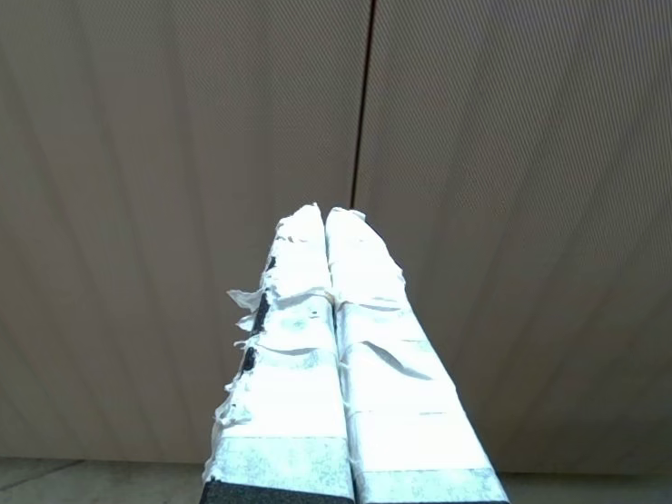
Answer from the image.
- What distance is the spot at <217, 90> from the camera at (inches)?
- That's 12.2 in.
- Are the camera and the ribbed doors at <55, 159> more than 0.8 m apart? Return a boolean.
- False
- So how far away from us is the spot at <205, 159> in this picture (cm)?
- Around 34.4 cm.
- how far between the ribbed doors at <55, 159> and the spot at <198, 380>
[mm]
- ~274 mm
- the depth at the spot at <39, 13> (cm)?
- Estimated at 27.4 cm.
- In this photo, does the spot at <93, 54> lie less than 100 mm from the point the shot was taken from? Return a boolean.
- False
